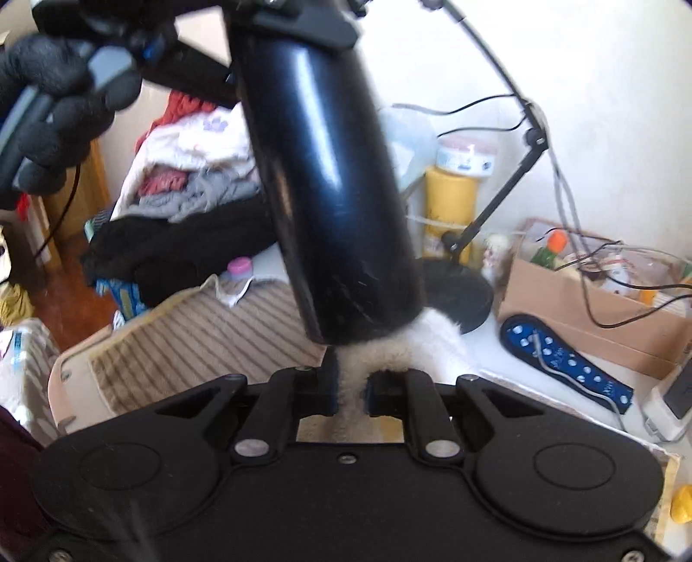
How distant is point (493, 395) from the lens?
7.5cm

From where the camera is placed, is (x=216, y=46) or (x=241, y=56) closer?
(x=241, y=56)

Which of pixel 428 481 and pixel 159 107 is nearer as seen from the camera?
pixel 428 481

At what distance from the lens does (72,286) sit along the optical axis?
2058 mm

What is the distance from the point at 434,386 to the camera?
0.268 ft

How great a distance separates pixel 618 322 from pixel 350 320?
34.0 centimetres

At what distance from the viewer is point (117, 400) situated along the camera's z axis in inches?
11.27

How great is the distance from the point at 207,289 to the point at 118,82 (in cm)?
40.3

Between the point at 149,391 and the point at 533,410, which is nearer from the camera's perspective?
the point at 533,410

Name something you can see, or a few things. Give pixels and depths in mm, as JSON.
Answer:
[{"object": "yellow bottle", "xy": [450, 203], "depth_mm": 446}]

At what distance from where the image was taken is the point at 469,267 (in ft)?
1.48

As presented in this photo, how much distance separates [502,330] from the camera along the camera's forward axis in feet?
1.15

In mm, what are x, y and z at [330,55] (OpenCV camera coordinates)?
(-7, -92, 109)

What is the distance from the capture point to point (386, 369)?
0.10 m

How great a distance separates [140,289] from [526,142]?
0.58m

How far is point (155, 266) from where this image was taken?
1.386 feet

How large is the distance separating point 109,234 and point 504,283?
68.1 centimetres

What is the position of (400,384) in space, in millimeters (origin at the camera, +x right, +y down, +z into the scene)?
(15, 30, 90)
